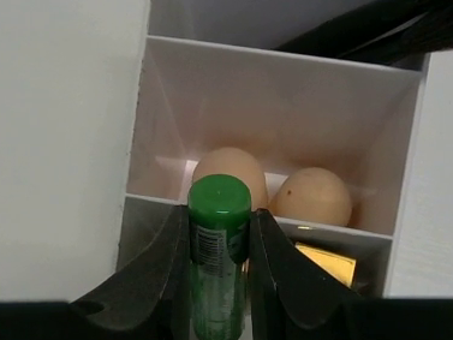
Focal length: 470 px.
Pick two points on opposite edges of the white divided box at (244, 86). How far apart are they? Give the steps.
True size ≈ 9.4 cm
Opposite edges: (142, 73), (417, 109)
Size in pixels = sqrt((417 - 142)^2 + (109 - 73)^2) = 277 px
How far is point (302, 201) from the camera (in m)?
0.20
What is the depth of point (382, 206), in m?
0.17
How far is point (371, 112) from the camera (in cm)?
18.0
